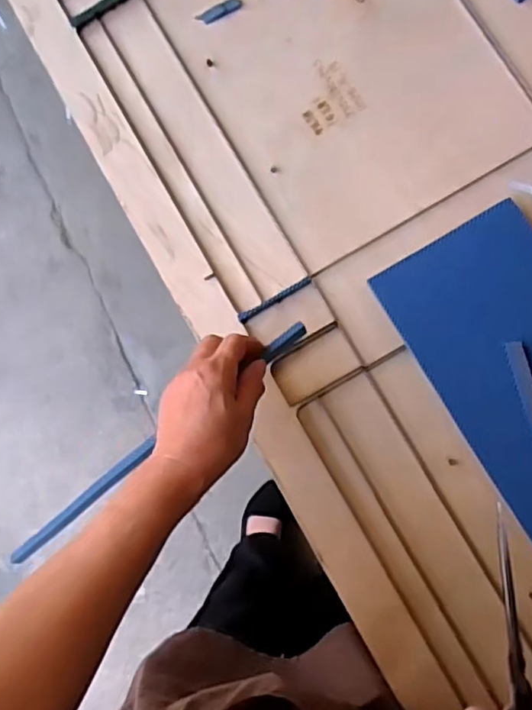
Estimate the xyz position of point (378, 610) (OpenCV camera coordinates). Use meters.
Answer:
(0.100, 0.226, 0.529)

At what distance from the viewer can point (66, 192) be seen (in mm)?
1467

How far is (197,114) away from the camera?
0.599 meters

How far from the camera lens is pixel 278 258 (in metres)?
0.570

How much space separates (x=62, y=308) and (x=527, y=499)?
3.938 feet

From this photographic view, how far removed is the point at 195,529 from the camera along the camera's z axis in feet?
4.410

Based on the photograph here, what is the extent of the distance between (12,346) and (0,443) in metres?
0.233

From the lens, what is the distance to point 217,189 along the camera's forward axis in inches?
23.18

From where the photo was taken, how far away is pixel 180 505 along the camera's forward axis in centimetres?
42.1

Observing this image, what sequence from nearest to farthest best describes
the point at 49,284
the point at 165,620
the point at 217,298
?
the point at 217,298 → the point at 165,620 → the point at 49,284

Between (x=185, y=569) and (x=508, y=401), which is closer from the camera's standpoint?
(x=508, y=401)

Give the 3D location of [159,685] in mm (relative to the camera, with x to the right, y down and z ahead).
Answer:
(-95, 296, 538)

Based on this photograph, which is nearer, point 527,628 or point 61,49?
point 527,628

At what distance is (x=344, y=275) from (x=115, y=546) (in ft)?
1.023

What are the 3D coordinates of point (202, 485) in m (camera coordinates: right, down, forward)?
(-0.045, 0.093, 0.430)

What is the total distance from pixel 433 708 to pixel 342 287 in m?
0.372

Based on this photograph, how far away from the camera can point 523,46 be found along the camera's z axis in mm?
566

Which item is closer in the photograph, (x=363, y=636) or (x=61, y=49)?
(x=363, y=636)

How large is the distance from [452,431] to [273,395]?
16.4 centimetres

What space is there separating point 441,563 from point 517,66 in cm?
46.8

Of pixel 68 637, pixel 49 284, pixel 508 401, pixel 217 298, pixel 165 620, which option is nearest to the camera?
pixel 68 637

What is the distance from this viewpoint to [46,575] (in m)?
0.365

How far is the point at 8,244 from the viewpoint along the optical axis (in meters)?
1.489
